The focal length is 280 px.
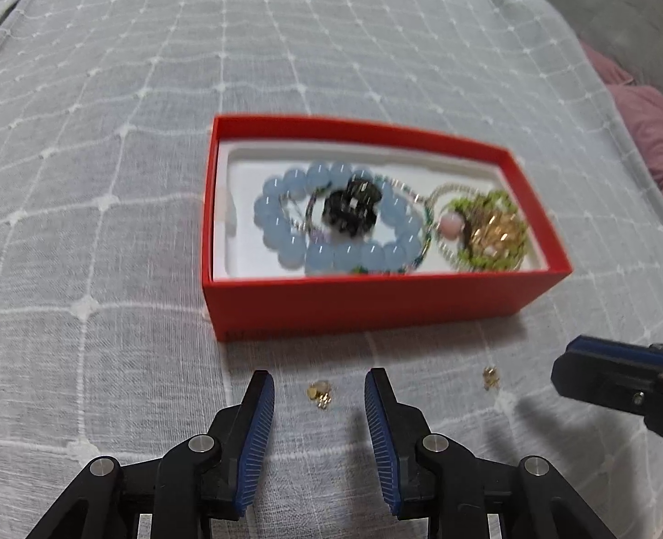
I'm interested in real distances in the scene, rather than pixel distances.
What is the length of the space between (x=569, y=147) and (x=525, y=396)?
398 mm

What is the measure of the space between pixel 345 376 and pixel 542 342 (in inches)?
5.44

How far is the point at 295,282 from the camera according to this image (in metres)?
0.109

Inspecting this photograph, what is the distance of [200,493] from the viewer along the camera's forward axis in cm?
5.9

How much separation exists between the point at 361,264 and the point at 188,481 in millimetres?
102

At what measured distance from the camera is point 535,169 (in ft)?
0.986

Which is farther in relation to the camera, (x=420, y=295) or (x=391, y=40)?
(x=391, y=40)

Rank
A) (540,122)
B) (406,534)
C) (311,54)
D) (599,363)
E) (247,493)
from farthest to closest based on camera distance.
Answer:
(540,122)
(311,54)
(406,534)
(599,363)
(247,493)

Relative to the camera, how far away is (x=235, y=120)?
140 millimetres

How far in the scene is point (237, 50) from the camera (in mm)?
294

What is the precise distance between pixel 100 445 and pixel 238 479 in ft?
0.295

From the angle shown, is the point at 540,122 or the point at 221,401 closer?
the point at 221,401

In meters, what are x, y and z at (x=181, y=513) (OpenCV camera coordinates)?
(-0.030, 0.049, 0.048)

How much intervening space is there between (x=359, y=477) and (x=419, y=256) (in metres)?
0.102

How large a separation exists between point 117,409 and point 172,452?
7.1cm

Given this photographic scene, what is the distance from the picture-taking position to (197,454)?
68 millimetres

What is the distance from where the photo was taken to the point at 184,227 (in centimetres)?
16.7

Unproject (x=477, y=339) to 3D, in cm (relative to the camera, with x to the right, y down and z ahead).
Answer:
(8.3, 3.9, 17.4)

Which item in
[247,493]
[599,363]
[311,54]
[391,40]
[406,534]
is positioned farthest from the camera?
[391,40]

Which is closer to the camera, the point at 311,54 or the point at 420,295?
the point at 420,295

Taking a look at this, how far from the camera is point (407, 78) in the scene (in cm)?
34.0

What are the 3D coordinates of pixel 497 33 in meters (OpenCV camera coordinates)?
(0.351, -0.501, 0.499)

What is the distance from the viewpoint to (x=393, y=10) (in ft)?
1.533
